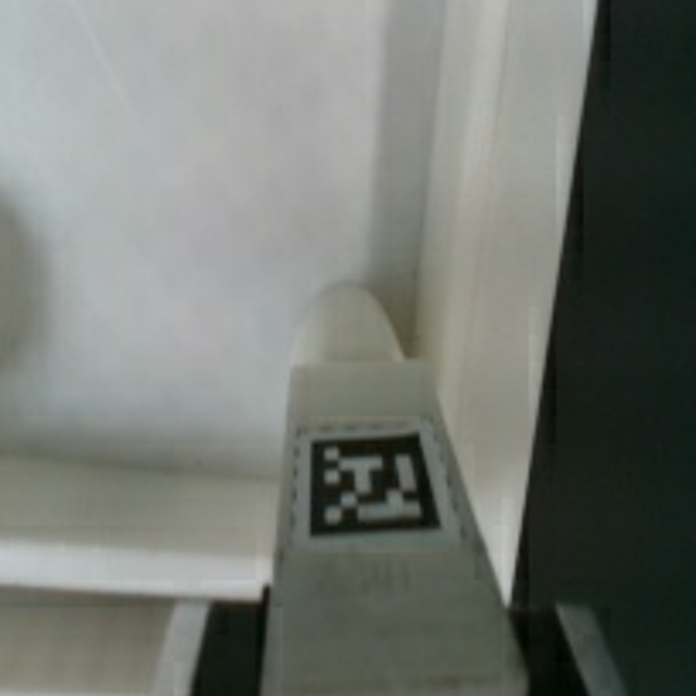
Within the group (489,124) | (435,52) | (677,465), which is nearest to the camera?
(489,124)

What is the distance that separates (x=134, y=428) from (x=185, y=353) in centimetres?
1.9

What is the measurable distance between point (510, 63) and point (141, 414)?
10.8cm

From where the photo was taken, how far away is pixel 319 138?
0.144m

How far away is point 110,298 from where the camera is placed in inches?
5.64

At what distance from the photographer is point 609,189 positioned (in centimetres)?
16.0

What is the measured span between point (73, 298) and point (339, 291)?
0.070 meters

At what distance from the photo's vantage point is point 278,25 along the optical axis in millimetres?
137

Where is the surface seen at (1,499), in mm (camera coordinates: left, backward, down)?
(87, -135, 22)

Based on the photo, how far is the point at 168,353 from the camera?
14.8 cm

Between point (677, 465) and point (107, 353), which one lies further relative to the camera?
point (677, 465)

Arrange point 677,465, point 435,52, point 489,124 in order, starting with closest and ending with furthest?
point 489,124
point 435,52
point 677,465

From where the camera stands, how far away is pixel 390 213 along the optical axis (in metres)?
0.150

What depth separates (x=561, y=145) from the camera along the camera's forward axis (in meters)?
0.125

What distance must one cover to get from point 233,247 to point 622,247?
115mm

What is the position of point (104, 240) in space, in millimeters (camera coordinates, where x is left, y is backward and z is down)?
(64, -141, -16)

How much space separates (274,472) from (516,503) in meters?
0.068

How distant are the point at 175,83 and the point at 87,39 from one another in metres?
0.021

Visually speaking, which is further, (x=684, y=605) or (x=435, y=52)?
(x=684, y=605)

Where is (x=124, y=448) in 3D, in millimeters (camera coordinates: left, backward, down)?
(63, -151, 16)

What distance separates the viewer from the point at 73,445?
0.149 metres

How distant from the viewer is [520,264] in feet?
0.425
